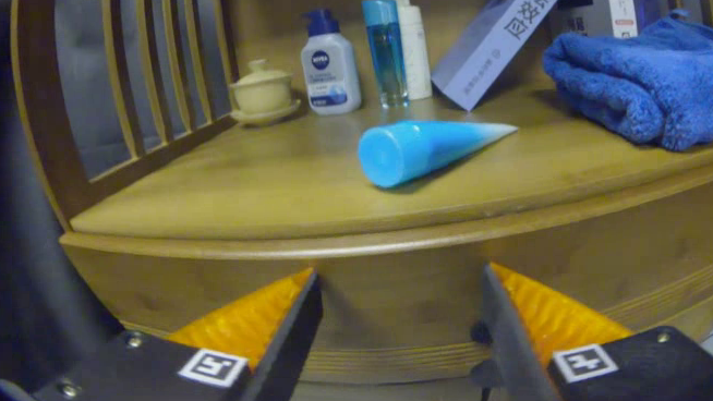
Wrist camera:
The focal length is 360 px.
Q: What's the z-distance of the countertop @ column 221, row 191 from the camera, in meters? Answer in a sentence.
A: The distance between the lens and the countertop @ column 221, row 191 is 0.221 meters.
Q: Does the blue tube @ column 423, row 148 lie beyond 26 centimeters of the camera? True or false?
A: False.
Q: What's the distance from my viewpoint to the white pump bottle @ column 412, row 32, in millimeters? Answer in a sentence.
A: Looking through the camera, the white pump bottle @ column 412, row 32 is about 364 millimeters away.
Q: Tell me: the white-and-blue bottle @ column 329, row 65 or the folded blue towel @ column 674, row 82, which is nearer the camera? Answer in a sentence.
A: When the white-and-blue bottle @ column 329, row 65 and the folded blue towel @ column 674, row 82 are compared by distance to the camera, the closer is the folded blue towel.
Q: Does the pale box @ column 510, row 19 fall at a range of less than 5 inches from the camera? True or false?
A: False.
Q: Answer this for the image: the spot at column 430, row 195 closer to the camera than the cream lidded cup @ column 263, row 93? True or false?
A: True.
